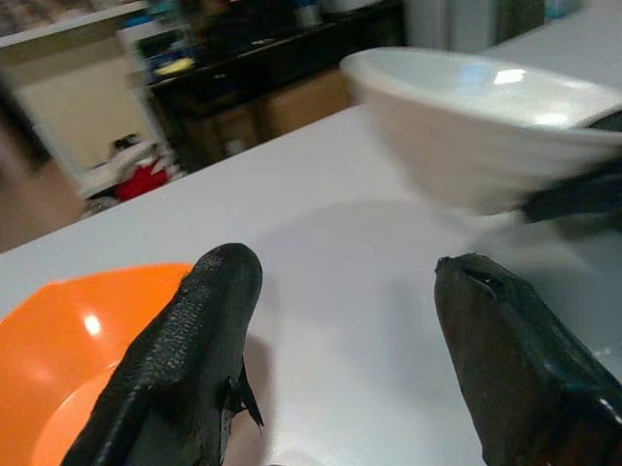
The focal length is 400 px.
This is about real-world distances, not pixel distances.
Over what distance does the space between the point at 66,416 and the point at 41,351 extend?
0.051 m

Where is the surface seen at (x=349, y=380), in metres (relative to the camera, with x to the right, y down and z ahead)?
(0.022, 0.093, 0.251)

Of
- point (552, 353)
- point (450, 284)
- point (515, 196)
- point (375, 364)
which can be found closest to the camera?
point (552, 353)

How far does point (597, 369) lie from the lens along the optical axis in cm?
6.0

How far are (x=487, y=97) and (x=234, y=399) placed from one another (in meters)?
0.284

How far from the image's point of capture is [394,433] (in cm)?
21.6

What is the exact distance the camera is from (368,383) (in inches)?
9.64

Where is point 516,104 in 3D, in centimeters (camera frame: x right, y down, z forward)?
(14.3, -9.2, 27.9)

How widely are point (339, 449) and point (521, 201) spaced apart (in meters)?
0.162

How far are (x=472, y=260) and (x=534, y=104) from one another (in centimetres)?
23.7

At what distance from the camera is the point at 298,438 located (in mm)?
230

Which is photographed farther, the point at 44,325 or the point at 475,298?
the point at 44,325

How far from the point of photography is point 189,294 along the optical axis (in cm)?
7.2

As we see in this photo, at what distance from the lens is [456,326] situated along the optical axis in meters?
0.092

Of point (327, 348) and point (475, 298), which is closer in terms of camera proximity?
point (475, 298)

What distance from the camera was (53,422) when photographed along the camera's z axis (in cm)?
26.6

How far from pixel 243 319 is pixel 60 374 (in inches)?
10.78

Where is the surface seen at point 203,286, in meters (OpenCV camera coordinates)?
(-0.021, 0.010, 0.074)

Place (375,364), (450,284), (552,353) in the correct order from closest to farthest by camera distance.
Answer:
(552,353) < (450,284) < (375,364)

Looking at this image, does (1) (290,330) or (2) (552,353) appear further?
(1) (290,330)

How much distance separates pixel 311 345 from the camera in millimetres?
282

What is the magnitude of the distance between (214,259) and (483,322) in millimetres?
57

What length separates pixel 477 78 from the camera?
0.290m
